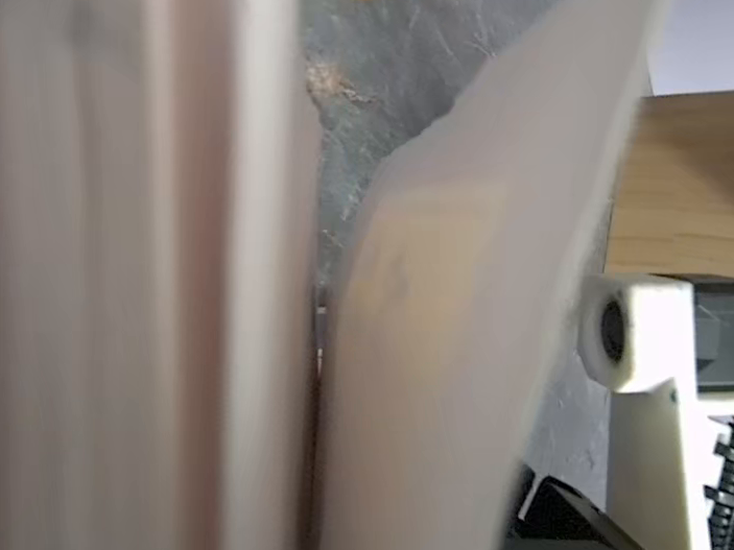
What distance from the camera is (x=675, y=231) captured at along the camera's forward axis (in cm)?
54.5

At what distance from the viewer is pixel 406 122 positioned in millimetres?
292

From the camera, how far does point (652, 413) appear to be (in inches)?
8.24

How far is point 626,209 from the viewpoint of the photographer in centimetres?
57.3

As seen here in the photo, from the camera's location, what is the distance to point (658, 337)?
0.655 feet

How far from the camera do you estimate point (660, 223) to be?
554 mm
